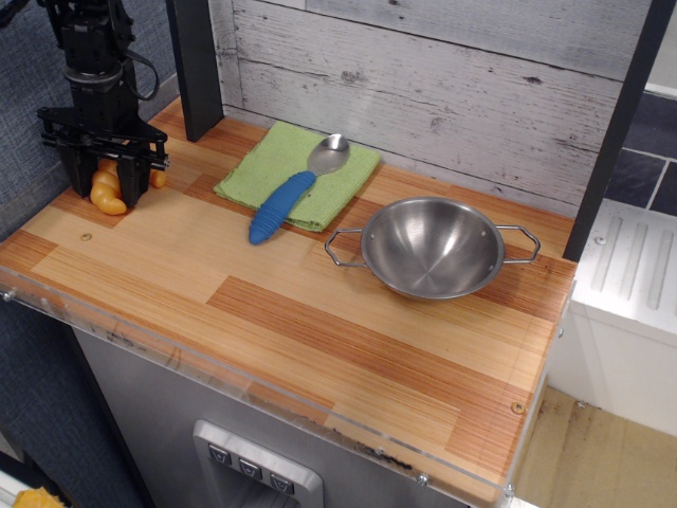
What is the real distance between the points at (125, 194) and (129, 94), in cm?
7.7
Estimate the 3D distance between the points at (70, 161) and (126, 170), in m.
0.047
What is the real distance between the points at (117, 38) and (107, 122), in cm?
6.4
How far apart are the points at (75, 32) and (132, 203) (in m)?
0.138
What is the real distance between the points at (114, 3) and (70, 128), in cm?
11.8
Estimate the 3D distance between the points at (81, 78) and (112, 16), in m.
0.051
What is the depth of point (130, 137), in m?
0.480
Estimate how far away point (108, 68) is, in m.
0.449
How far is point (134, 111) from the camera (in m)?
0.507
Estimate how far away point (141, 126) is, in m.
0.493
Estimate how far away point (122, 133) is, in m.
0.482
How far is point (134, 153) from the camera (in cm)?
48.9
